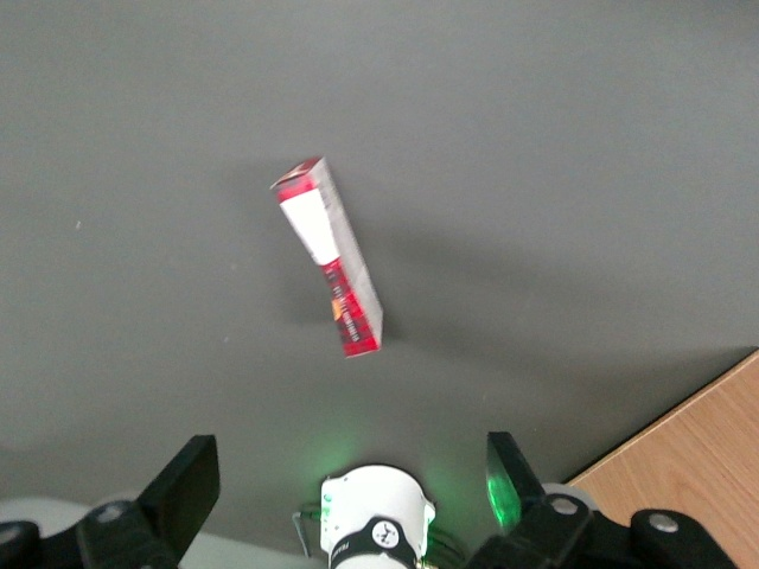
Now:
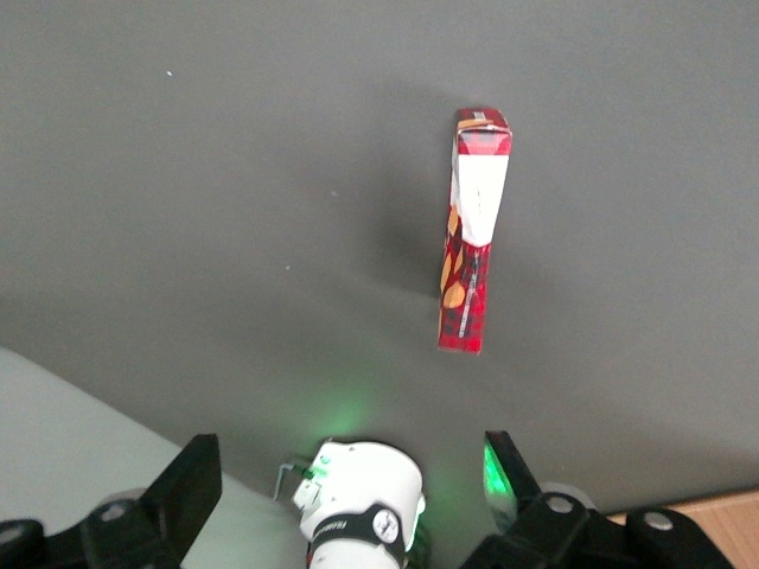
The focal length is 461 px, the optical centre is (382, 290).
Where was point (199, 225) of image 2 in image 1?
[146, 331]
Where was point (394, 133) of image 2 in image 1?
[256, 203]
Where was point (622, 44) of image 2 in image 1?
[384, 75]
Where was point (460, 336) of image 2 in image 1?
[355, 340]
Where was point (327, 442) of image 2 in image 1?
[326, 481]
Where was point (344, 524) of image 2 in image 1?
[347, 544]
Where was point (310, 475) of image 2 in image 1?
[319, 516]
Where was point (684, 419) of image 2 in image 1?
[610, 344]
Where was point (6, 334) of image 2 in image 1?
[33, 483]
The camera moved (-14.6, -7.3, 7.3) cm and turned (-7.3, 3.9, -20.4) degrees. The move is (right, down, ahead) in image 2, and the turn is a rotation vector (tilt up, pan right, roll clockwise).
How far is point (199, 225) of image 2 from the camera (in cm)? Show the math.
Same point in image 1: (146, 331)
Lens distortion: small
With the camera's turn undone = (146, 331) rotated by (7.3, -3.9, 20.4) degrees = (114, 179)
Parallax in x = 114 − 199 = -85 px
Pixels from centre = 114 − 382 = -268 px
Depth = (focal length × move right − pixels from centre × move ahead) / parallax = (461 × (-14.6) − (-268) × 7.3) / (-85) = (-6730.6 − (-1956.4)) / (-85) = -4774.2 / (-85) = 56.2 cm
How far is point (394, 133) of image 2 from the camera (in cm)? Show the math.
Same point in image 1: (256, 203)
Lens distortion: small
With the camera's turn undone = (256, 203) rotated by (7.3, -3.9, 20.4) degrees = (268, 92)
Parallax in x = 268 − 394 = -126 px
Pixels from centre = 268 − 382 = -114 px
Depth = (focal length × move right − pixels from centre × move ahead) / parallax = (461 × (-14.6) − (-114) × 7.3) / (-126) = (-6730.6 − (-832.2)) / (-126) = -5898.4 / (-126) = 46.8 cm
